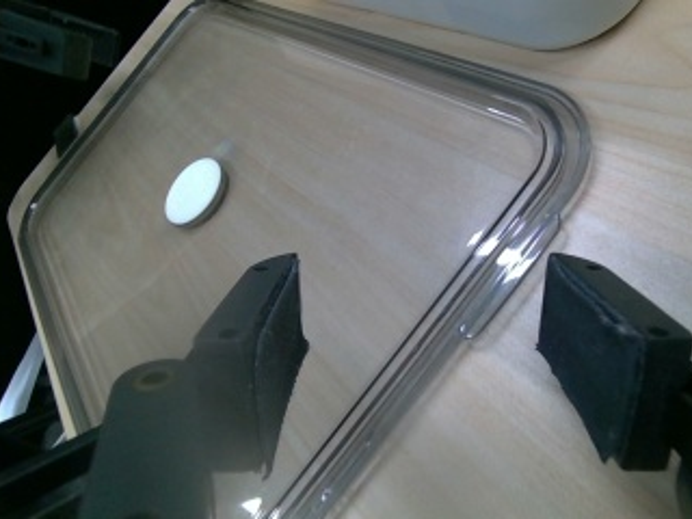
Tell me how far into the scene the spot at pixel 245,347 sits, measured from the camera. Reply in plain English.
Measured from the camera, the spot at pixel 245,347 is 2.7 in away.
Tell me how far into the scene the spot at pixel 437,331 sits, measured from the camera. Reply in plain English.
Measured from the camera, the spot at pixel 437,331 is 5.2 in away.
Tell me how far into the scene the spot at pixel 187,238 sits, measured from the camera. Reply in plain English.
Measured from the camera, the spot at pixel 187,238 is 8.7 in away.
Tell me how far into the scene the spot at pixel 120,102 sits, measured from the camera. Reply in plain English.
Measured from the camera, the spot at pixel 120,102 is 13.0 in away.
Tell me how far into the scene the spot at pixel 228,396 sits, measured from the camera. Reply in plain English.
Measured from the camera, the spot at pixel 228,396 is 2.7 in away.
